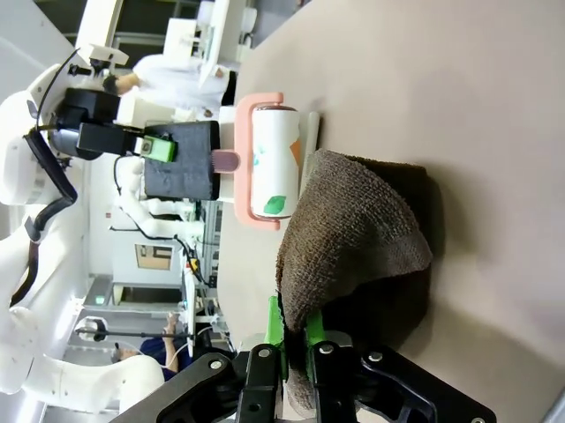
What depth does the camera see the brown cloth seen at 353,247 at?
Approx. 12.6 cm

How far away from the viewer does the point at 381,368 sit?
Approx. 9.0 cm

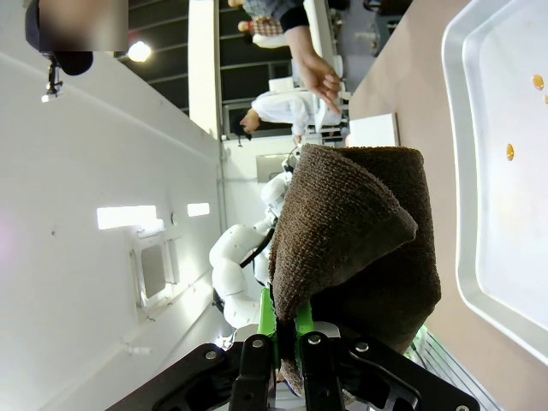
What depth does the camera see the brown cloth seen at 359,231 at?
Approx. 12.8 cm

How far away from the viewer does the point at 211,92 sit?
Approx. 593.6 cm

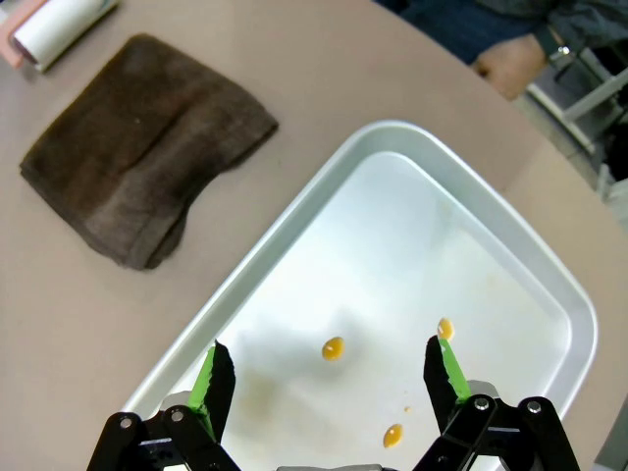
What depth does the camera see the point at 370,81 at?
Approx. 29.0 cm

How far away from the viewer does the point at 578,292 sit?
Approx. 26.1 cm

